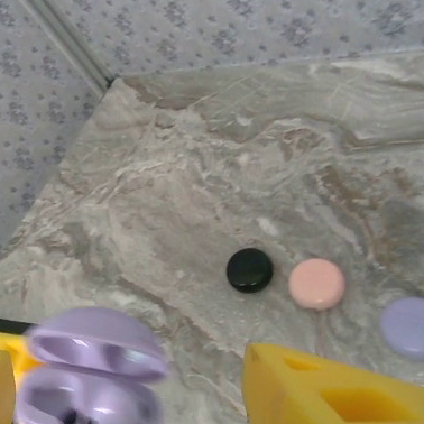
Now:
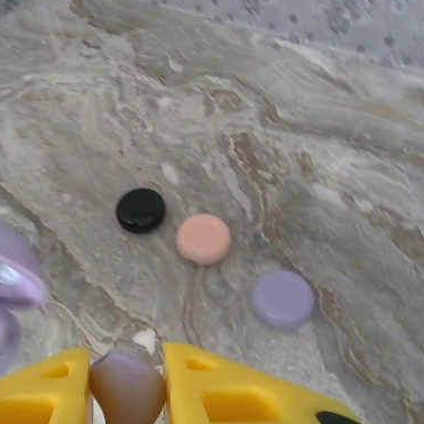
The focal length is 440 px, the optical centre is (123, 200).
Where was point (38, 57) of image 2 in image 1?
[122, 152]
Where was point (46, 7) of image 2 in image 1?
[117, 104]
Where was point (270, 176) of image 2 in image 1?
[368, 202]
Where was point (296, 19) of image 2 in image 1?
[347, 38]
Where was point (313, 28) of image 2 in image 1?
[368, 39]
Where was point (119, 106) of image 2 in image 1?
[203, 175]
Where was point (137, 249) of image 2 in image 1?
[256, 308]
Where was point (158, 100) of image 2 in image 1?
[237, 158]
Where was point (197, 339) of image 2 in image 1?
hidden
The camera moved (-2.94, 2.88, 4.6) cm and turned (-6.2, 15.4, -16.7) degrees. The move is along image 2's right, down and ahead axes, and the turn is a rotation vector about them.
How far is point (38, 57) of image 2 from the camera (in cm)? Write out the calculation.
Match in image 1: (122, 152)
Lens distortion: small
Without the rotation = (122, 152) rotated by (6.2, -15.4, 16.7) degrees = (23, 85)
Disparity in y = 85 − 57 = 28 px
Pixels from centre = 85 − 200 = -115 px
Depth = (focal length × move down − pixels from centre × move ahead) ÷ disparity = (440 × 2.88 − (-115) × 4.6) ÷ 28 = (1267.2 − (-529)) ÷ 28 = 1796.2 ÷ 28 = 64.2 cm
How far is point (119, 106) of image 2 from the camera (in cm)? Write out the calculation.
Match in image 1: (203, 175)
Lens distortion: small
Without the rotation = (203, 175) rotated by (6.2, -15.4, 16.7) degrees = (96, 135)
Disparity in y = 135 − 106 = 29 px
Pixels from centre = 135 − 200 = -65 px
Depth = (focal length × move down − pixels from centre × move ahead) ÷ disparity = (440 × 2.88 − (-65) × 4.6) ÷ 29 = (1267.2 − (-299)) ÷ 29 = 1566.2 ÷ 29 = 54.0 cm
